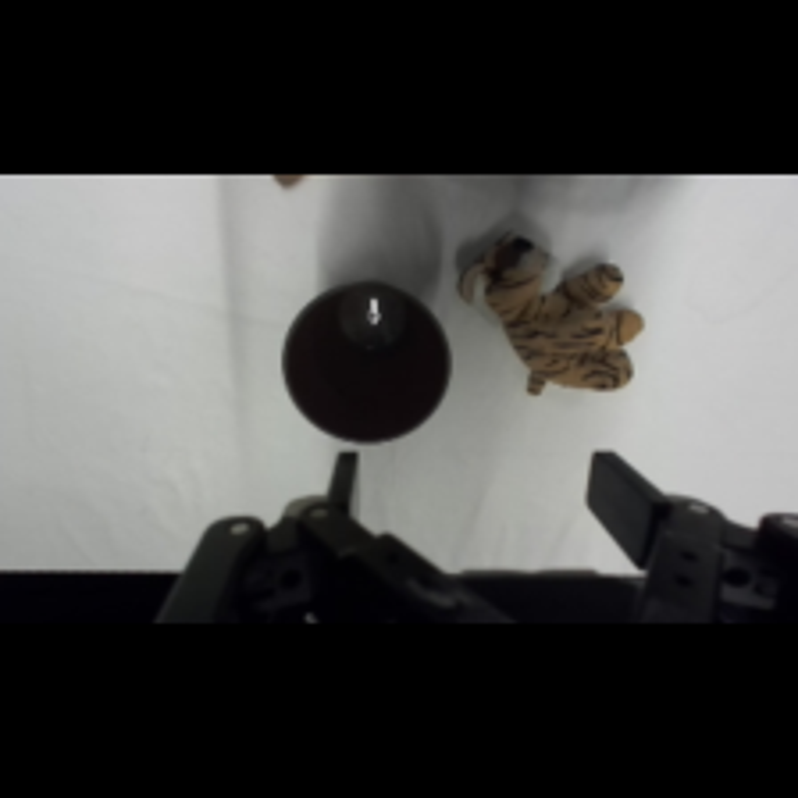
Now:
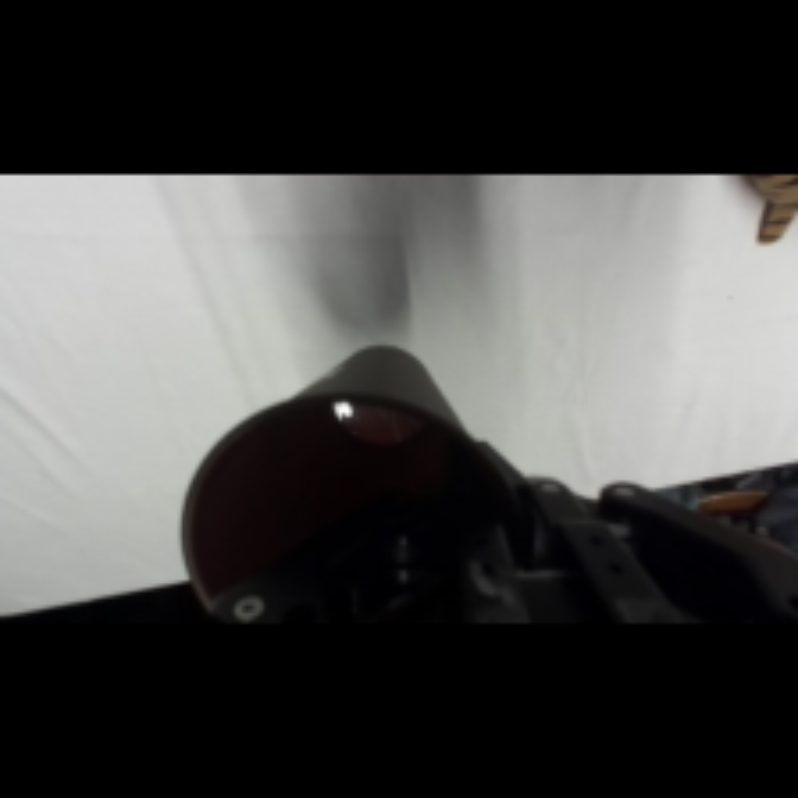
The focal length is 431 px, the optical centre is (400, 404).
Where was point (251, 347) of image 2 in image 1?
[121, 371]
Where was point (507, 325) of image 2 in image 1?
hidden
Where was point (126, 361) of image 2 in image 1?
[7, 356]
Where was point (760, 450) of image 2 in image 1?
[534, 553]
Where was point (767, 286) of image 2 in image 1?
[535, 423]
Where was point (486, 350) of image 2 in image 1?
hidden
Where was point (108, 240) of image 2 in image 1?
[19, 259]
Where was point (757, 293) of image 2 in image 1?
[528, 427]
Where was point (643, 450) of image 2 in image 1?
[441, 533]
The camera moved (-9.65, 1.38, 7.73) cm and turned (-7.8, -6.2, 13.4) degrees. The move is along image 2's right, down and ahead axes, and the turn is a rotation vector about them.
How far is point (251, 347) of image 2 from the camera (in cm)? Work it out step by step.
Same point in image 1: (121, 371)
Lens distortion: small
Without the rotation = (121, 371) rotated by (7.8, 6.2, -13.4) degrees = (174, 373)
Disparity in x = 174 - 251 = -77 px
Pixels from centre = 174 - 400 = -226 px
Depth = (focal length * move right - pixels from centre * move ahead) / disparity = (431 * (-9.65) - (-226) * 7.73) / (-77) = (-4159.15 - (-1746.98)) / (-77) = -2412.17 / (-77) = 31.3 cm
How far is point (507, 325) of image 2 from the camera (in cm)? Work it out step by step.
Same point in image 1: hidden, so can't triangulate
Depth ~ 31.2 cm
